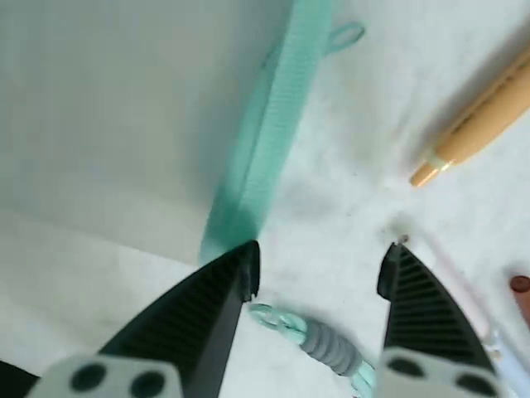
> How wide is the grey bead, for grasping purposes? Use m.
0.017
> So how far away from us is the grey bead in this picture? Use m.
0.186
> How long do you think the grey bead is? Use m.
0.033
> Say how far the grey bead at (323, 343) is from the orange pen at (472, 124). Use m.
0.123
